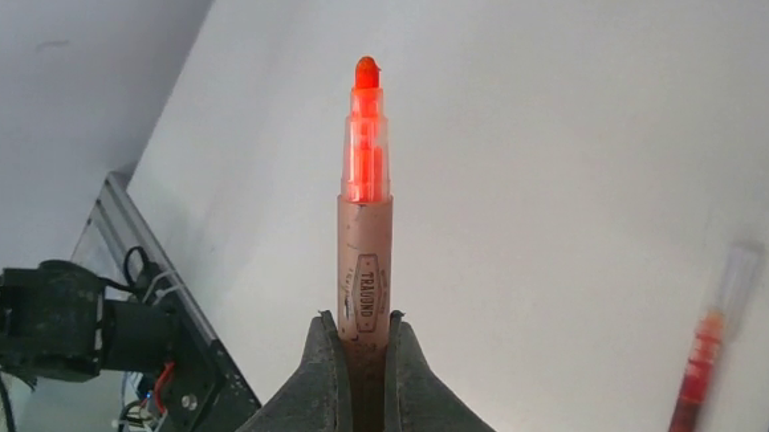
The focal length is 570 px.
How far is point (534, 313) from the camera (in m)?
0.300
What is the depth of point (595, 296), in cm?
28.0
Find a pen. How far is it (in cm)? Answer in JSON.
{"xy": [366, 184], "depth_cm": 10.8}
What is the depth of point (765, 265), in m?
0.234
